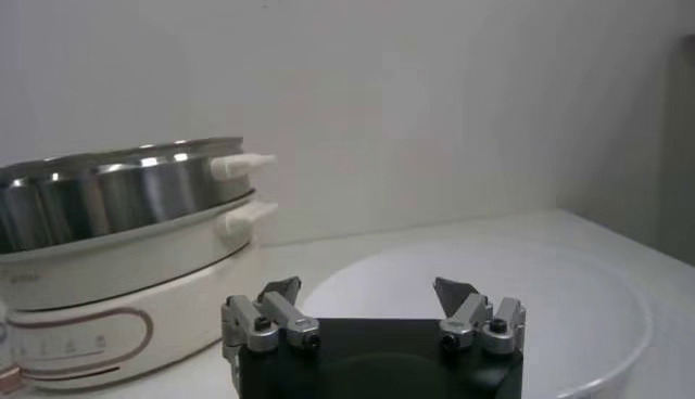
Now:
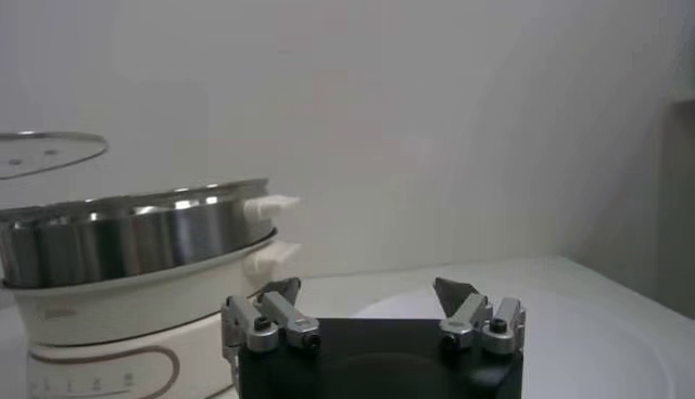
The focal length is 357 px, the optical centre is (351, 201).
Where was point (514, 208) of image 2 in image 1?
[508, 162]
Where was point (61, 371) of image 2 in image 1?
[36, 334]
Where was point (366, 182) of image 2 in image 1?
[354, 142]
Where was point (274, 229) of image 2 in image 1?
[252, 189]
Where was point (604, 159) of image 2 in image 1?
[603, 105]
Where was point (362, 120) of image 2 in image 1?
[346, 77]
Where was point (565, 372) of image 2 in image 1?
[548, 317]
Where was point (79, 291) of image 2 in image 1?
[42, 254]
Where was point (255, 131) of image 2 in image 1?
[237, 95]
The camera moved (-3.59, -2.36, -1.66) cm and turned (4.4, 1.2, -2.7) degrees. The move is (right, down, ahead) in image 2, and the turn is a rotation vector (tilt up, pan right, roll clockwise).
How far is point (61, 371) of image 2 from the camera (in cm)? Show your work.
In image 1: (36, 334)
Lens distortion: small
With the camera's turn undone = (36, 334) rotated by (-4.4, -1.2, 2.7) degrees = (5, 353)
Parallax in x = 5 - 61 = -56 px
Pixels from centre = 5 - 351 = -346 px
Depth = (focal length · move right - pixels from centre · move ahead) / parallax = (357 · (-3.59) - (-346) · (-1.66)) / (-56) = (-1281.63 - 574.36) / (-56) = -1855.99 / (-56) = 33.1 cm
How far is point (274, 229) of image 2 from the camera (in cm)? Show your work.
In image 1: (252, 189)
Lens distortion: small
With the camera's turn undone = (252, 189) rotated by (-4.4, -1.2, 2.7) degrees = (244, 212)
Parallax in x = 244 - 274 = -30 px
Pixels from centre = 244 - 351 = -107 px
Depth = (focal length · move right - pixels from centre · move ahead) / parallax = (357 · (-3.59) - (-107) · (-1.66)) / (-30) = (-1281.63 - 177.62) / (-30) = -1459.25 / (-30) = 48.6 cm
